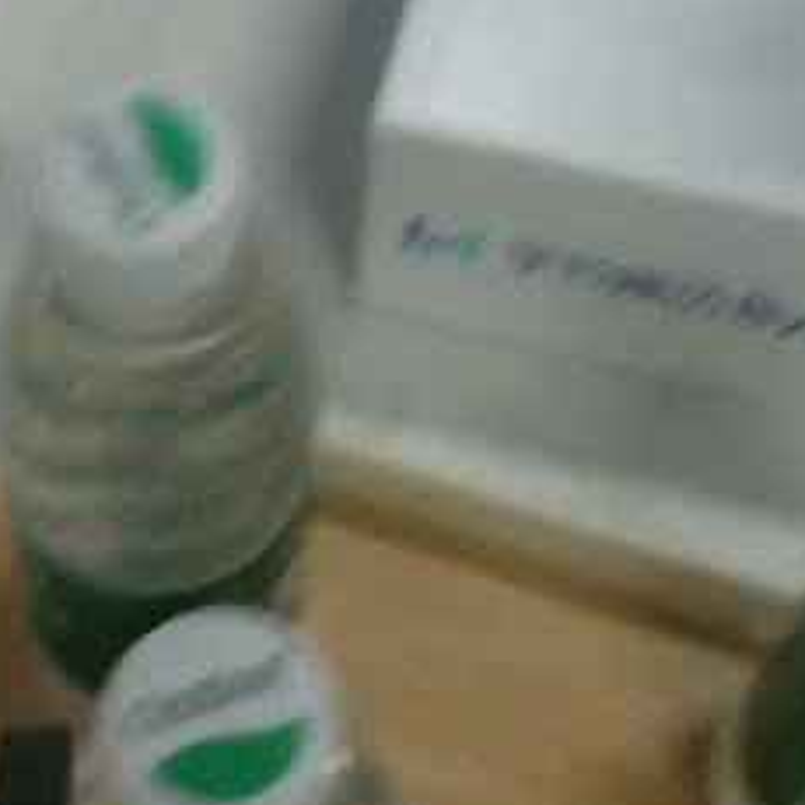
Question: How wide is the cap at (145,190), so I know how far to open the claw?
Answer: 31 mm.

